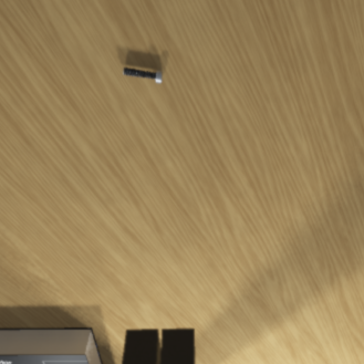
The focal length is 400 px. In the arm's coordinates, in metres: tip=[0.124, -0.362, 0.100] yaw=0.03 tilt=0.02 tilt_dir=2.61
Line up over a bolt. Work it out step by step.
Bolt: at (144, 74)
Where the gripper would land: (177, 112)
Error right in the picture ≈ -0.018 m
Error up in the picture ≈ 0.026 m
Picture right, in the arm's axes = (cos(yaw), sin(yaw)) = (cos(0.03), sin(0.03)) = (1.000, 0.030)
Picture up, in the arm's axes = (-sin(yaw), cos(yaw)) = (-0.030, 1.000)
Move = error right · picture right + error up · picture up = -0.018 · (1.000, 0.030) + 0.026 · (-0.030, 1.000) = (-0.019, 0.025) m
Target = tip + move = (0.124, -0.362) + (-0.019, 0.025) = (0.105, -0.337) m
Distance to move = √((-0.019)² + 0.025²) = 0.031 m
Already lined up (within 0.02 m)? 0.031 ≥ 0.02, so no
